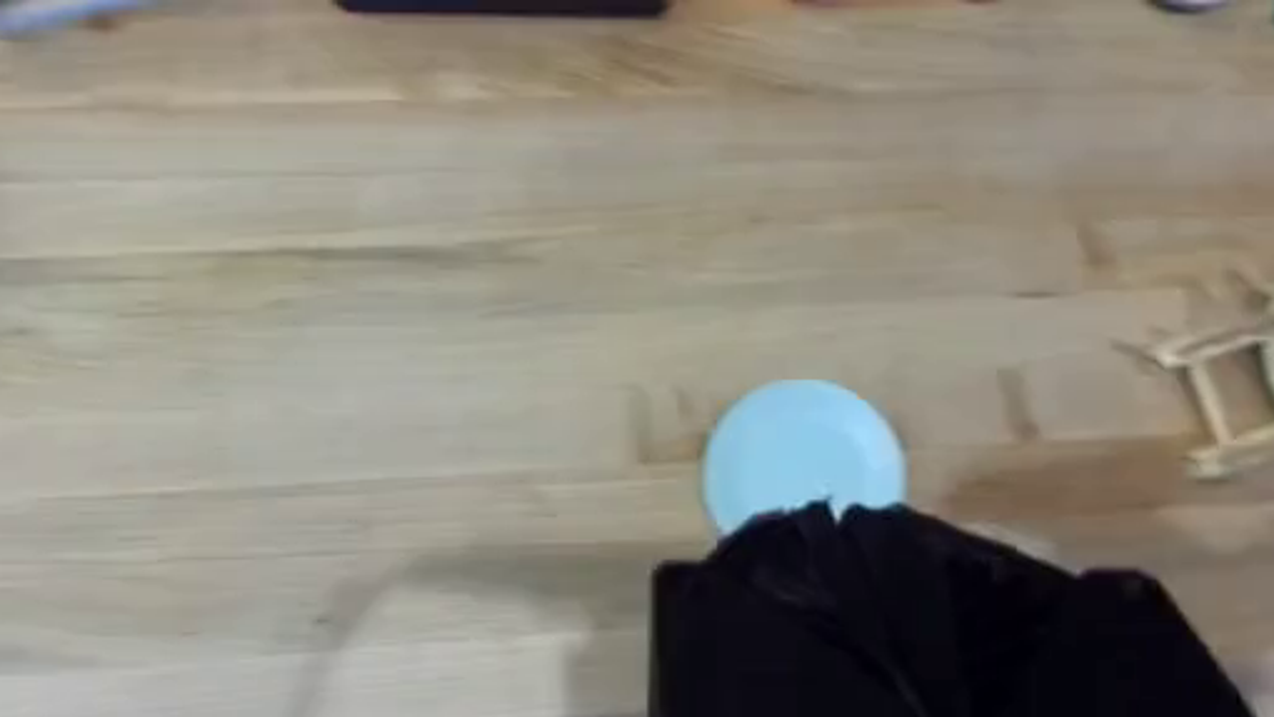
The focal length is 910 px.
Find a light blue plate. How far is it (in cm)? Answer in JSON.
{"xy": [805, 455], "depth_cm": 52.3}
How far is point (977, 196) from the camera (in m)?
0.56
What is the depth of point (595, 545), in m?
0.51
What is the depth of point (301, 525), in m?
0.50
